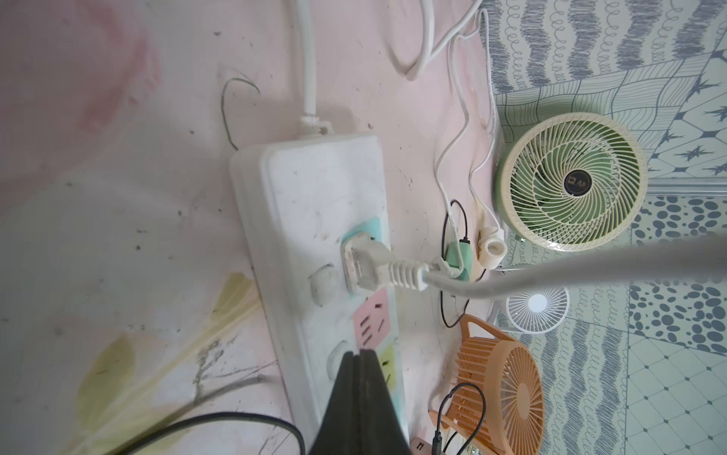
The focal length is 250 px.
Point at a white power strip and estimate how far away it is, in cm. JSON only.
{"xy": [309, 185], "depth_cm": 11.3}
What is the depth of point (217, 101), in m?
0.105
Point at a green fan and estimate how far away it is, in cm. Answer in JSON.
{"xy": [571, 177], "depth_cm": 46.1}
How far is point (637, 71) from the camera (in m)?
0.402
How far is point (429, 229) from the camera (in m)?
0.287
